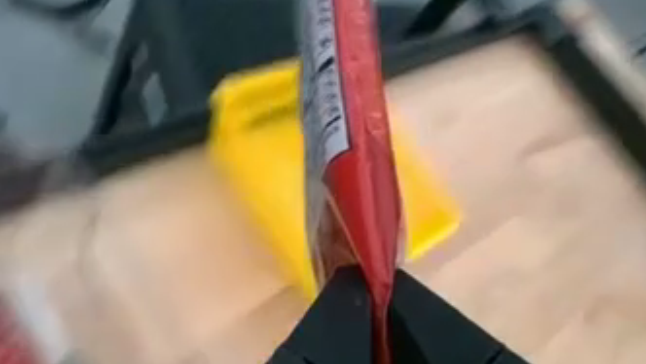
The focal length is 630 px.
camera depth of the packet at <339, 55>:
12.2 centimetres
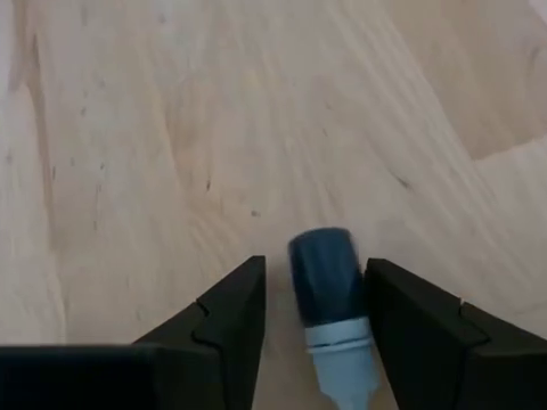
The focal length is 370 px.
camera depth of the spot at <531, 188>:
10.1 centimetres
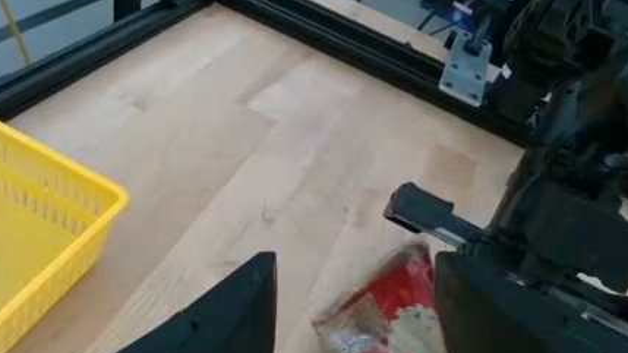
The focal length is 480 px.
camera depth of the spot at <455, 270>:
9.4 centimetres
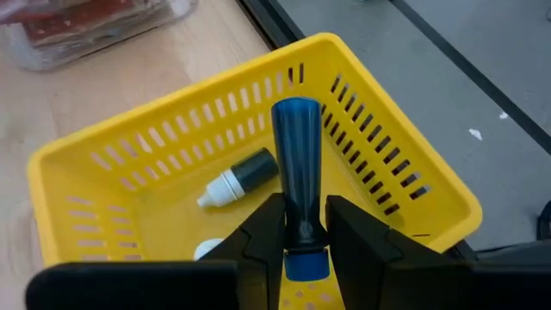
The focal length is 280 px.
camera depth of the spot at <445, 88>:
111.5 centimetres
